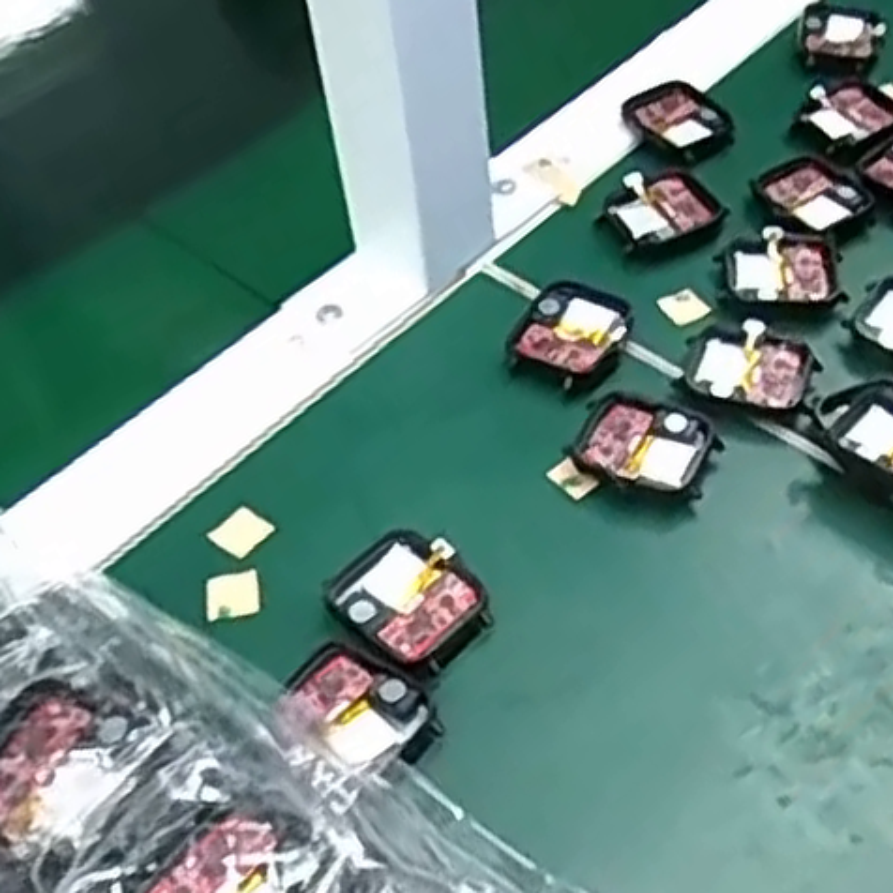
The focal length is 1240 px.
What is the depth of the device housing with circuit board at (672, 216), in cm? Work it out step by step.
Opposite edges: (603, 211), (727, 211)
Physical size: about 5.0 cm
Size in pixels = 727 - 603 = 124 px
Depth = focal length * physical size / size in pixels = 1240 * 5.0 / 124 = 50.0 cm
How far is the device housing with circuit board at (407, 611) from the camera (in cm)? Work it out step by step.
Opposite edges: (365, 550), (462, 651)
Physical size: about 4.3 cm
Size in pixels = sqrt((462 - 365)^2 + (651 - 550)^2) = 140 px
Depth = focal length * physical size / size in pixels = 1240 * 4.3 / 140 = 38.1 cm
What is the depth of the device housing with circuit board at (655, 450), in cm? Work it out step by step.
Opposite edges: (579, 431), (708, 463)
Physical size: about 4.5 cm
Size in pixels = sqrt((708 - 579)^2 + (463 - 431)^2) = 133 px
Depth = focal length * physical size / size in pixels = 1240 * 4.5 / 133 = 42.0 cm
